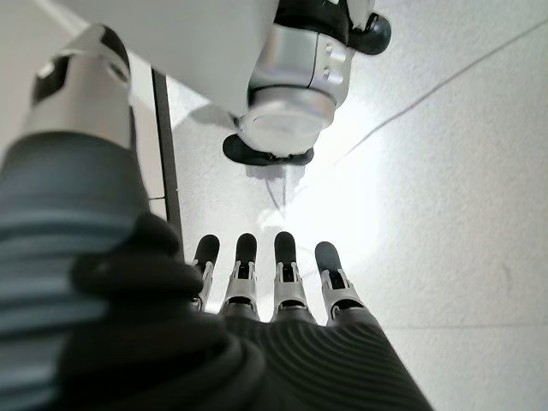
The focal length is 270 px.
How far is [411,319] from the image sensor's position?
1.686ft

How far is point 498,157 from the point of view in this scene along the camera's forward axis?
0.488 meters

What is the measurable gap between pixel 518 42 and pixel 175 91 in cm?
64.7

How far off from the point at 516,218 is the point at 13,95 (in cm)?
75.1

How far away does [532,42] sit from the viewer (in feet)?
1.558

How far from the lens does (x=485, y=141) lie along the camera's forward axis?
19.36 inches

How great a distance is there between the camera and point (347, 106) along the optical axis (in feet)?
1.732

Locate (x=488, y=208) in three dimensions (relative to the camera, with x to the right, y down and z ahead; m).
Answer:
(0.419, 0.033, 0.493)

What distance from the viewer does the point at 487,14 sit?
48.5 cm

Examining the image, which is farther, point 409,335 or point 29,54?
point 409,335

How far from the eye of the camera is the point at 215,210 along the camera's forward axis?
56.9 cm

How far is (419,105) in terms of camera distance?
508 millimetres

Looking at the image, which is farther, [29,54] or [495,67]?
[495,67]

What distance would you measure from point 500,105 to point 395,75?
186 millimetres

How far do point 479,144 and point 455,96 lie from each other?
0.318ft

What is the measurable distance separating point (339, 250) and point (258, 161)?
0.796ft

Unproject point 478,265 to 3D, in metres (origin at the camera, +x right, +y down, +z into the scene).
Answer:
(0.403, 0.136, 0.497)

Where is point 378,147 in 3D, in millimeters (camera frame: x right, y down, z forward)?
(236, -82, 520)

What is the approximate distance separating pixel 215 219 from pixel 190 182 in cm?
9.6

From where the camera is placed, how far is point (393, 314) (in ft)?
1.700
